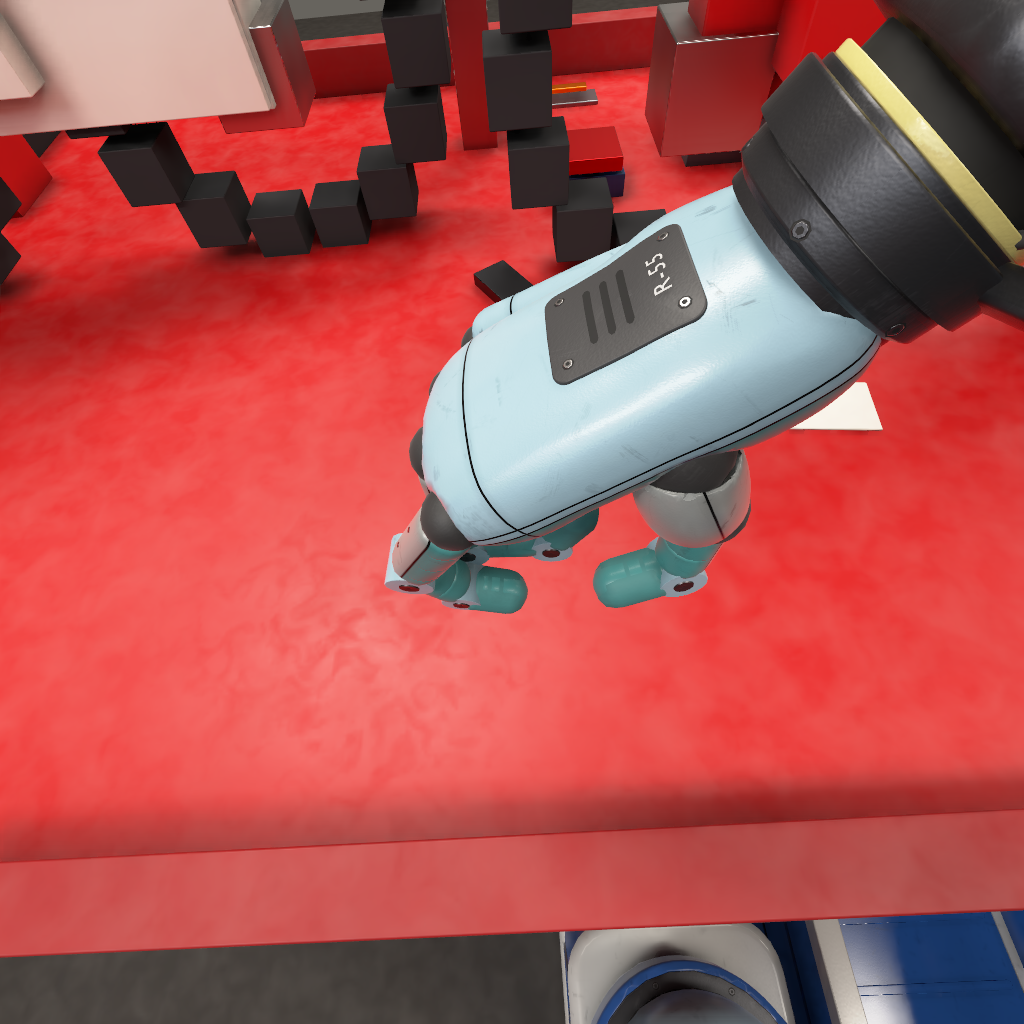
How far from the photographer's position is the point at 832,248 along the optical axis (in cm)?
10.8

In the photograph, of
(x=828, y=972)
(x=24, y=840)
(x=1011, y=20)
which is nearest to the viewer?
(x=1011, y=20)

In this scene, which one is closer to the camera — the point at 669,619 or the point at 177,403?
the point at 669,619

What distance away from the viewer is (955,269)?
10.2 centimetres

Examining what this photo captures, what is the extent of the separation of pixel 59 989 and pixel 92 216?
1431 millimetres

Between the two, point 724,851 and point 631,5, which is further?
point 631,5

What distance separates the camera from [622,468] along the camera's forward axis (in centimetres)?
13.8

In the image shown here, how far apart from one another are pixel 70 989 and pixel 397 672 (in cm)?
122.6

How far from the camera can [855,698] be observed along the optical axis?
1.502 feet

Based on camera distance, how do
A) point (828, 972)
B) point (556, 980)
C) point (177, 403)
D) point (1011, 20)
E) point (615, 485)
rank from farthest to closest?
point (556, 980) → point (177, 403) → point (828, 972) → point (615, 485) → point (1011, 20)

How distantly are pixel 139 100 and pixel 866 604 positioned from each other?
94.0cm

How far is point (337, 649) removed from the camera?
0.509 m

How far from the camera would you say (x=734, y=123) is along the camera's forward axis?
577 mm

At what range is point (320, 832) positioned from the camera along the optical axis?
0.431 metres

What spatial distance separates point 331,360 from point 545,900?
2.044 feet

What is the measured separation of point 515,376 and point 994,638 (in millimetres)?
541

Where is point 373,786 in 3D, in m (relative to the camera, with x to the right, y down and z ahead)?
(-0.110, 0.218, 0.446)

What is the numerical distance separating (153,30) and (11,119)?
221mm

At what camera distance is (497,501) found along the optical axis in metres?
0.149

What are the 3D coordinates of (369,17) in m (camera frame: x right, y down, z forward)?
(-0.958, -3.326, 3.780)

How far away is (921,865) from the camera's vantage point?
0.330 m

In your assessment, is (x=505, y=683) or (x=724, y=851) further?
(x=505, y=683)

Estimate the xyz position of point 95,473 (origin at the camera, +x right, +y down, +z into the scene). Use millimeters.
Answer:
(-474, -44, 640)
